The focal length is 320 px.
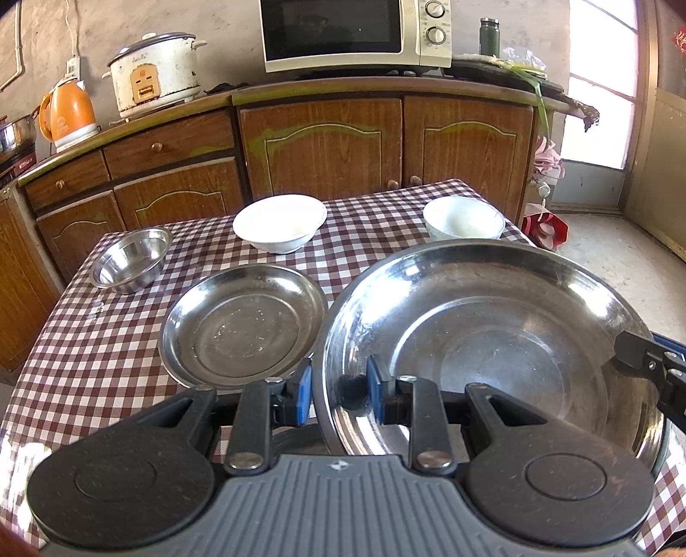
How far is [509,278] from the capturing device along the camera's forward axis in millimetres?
206

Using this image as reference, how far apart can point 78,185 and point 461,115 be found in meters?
1.042

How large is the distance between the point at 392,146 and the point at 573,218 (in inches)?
57.29

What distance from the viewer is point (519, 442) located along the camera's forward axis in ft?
0.197

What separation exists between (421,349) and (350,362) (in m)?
0.049

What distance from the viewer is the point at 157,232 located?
20.05 inches

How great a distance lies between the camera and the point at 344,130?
662 millimetres

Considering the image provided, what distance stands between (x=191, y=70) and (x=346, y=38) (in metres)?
0.454

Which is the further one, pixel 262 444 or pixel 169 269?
pixel 169 269

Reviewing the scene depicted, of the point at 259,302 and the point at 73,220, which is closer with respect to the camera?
the point at 259,302

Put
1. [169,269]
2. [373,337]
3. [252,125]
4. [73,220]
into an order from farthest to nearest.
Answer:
[73,220]
[252,125]
[169,269]
[373,337]

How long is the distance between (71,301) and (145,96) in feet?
1.880

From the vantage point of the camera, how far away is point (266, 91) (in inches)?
22.92

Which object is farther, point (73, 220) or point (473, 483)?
point (73, 220)

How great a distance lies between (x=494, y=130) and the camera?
669 millimetres

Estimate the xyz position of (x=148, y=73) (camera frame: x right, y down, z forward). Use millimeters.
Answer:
(-510, -578, 579)

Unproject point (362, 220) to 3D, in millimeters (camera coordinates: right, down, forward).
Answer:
(38, -130, 573)

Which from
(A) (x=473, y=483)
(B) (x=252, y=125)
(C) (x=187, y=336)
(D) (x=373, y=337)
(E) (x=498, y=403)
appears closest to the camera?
(A) (x=473, y=483)

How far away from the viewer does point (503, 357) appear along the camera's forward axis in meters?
0.179

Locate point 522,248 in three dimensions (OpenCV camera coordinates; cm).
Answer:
(12.9, -3.1, 20.1)

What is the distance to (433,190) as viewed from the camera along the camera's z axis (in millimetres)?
674

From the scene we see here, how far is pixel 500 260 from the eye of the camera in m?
0.208

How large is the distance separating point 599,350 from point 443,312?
0.115 metres
